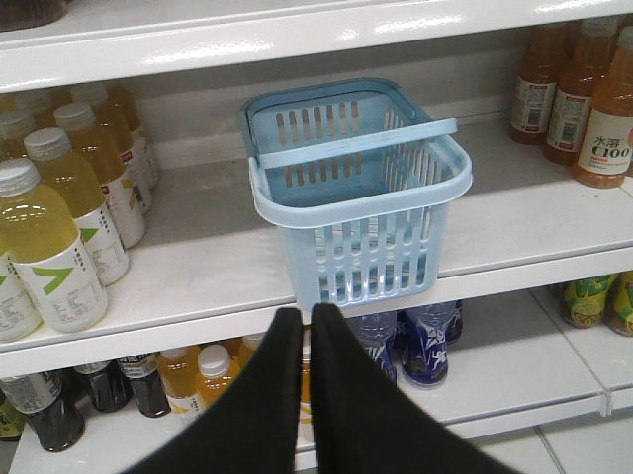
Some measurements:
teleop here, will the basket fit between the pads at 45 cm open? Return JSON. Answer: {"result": true}
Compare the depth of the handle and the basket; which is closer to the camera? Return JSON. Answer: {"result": "handle"}
